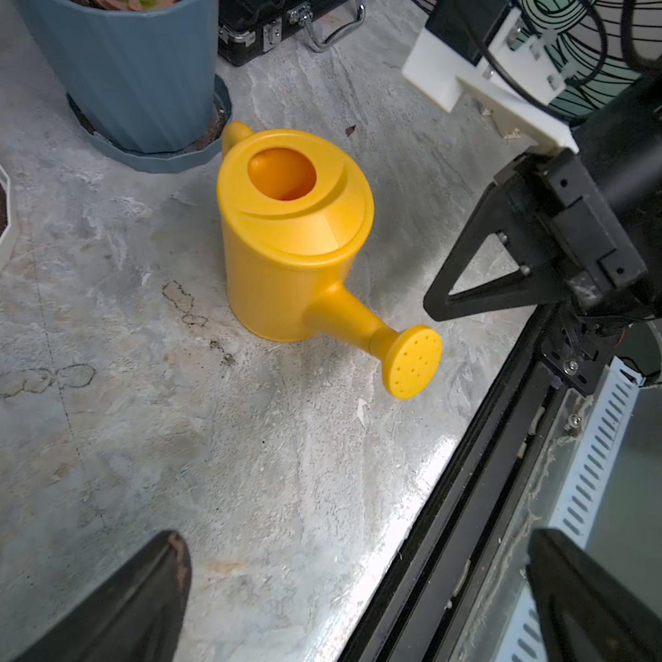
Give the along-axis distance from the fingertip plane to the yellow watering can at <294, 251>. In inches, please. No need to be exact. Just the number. 6
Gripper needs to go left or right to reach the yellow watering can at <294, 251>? left
